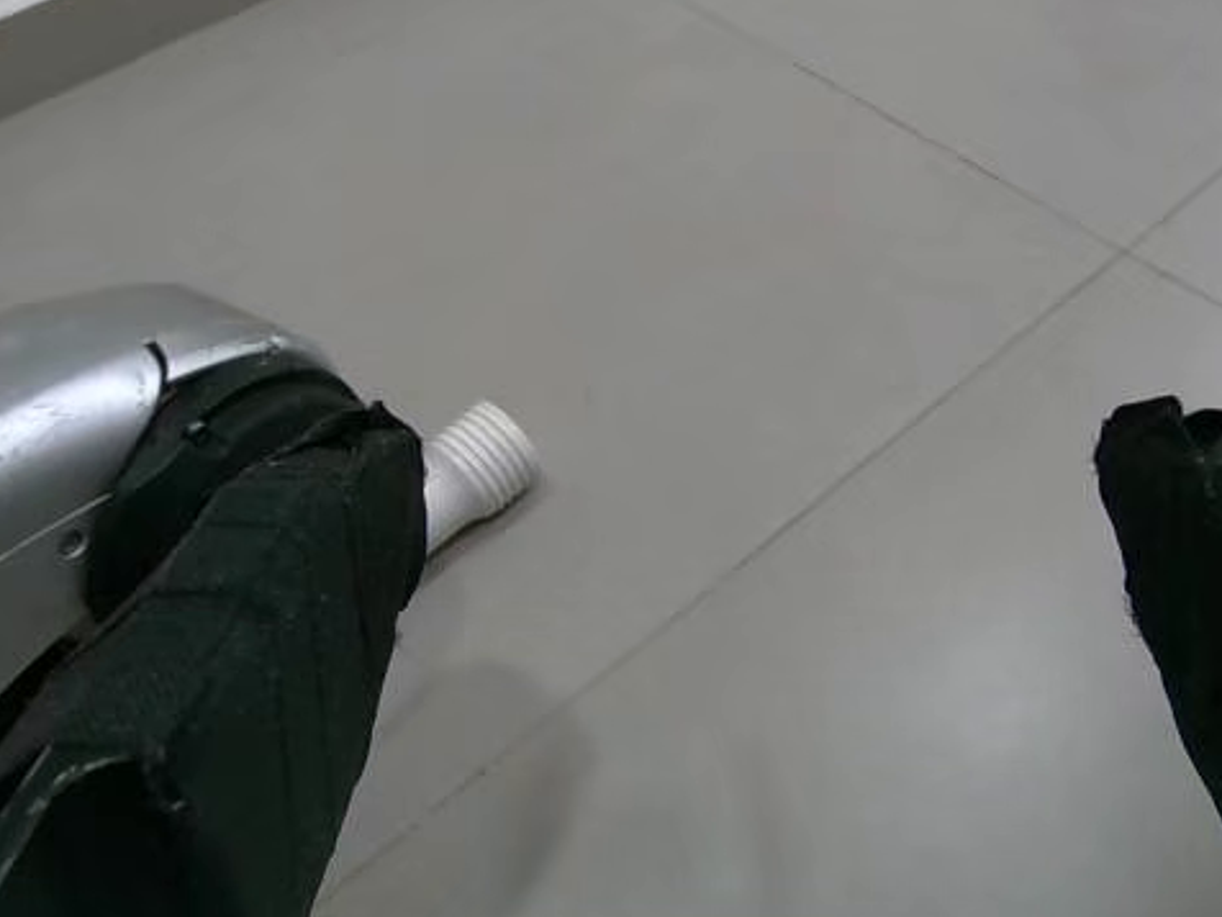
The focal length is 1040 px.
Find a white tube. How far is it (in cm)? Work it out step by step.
Location: (478, 461)
Opposite edges: (436, 437), (493, 516)
Apparent span = sqrt((493 - 436)**2 + (516 - 437)**2) = 97 px
Actual span ~ 5.2 cm
Distance from the camera = focal length * actual span / apparent span = 1040 * 5.2 / 97 = 55.8 cm
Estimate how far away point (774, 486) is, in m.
0.547
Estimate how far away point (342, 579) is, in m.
0.081
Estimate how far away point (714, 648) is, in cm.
48.2
